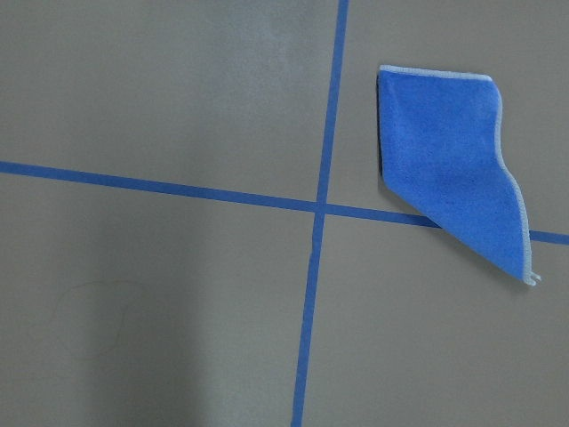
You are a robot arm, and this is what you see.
Q1. Find the towel and give the pixel.
A1. (449, 160)

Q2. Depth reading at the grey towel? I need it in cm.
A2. The camera can't see the grey towel from here.

Q3. At what distance from the camera does the spot at (199, 84) appear? I need it in cm.
A3. The z-distance from the camera to the spot at (199, 84) is 39.3 cm.

